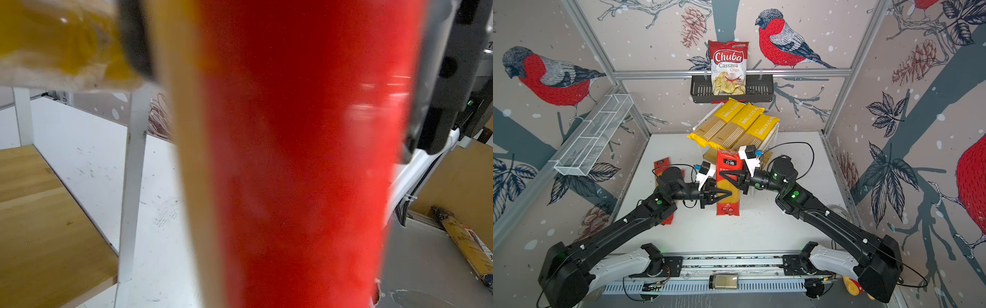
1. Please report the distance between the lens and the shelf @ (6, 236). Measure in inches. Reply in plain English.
It's about 9.3 inches away.
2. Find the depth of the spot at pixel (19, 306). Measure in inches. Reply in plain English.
About 7.8 inches.
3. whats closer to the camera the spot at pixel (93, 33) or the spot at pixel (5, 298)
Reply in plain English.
The spot at pixel (93, 33), it seems.
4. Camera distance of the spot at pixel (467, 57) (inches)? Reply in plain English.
Approximately 3.3 inches.
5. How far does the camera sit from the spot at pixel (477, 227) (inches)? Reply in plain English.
I'd estimate 30.0 inches.
